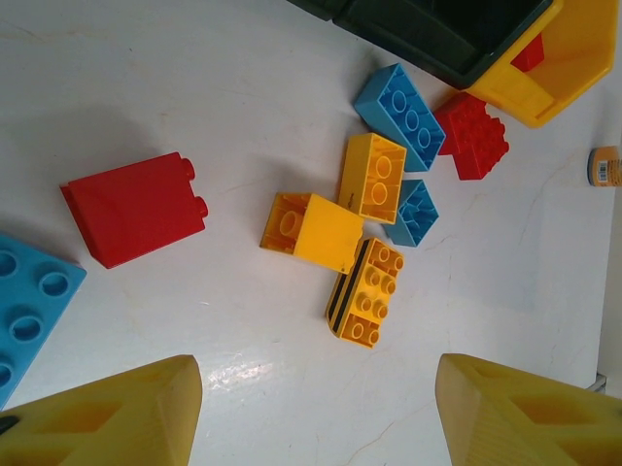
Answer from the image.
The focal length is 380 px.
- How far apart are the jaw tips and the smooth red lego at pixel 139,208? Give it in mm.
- 87 millimetres
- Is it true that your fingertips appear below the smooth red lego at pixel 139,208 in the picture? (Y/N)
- Y
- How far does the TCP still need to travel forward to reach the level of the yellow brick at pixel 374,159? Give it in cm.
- 15.1 centimetres
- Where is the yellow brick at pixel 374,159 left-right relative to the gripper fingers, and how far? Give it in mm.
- Right 34 millimetres
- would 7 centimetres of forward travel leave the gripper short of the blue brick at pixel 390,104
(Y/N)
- Y
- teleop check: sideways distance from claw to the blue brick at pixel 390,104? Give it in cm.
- Right 4.4 centimetres
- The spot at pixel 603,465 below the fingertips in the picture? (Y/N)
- Y
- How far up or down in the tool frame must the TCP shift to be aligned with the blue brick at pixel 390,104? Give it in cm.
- Up 4.3 centimetres
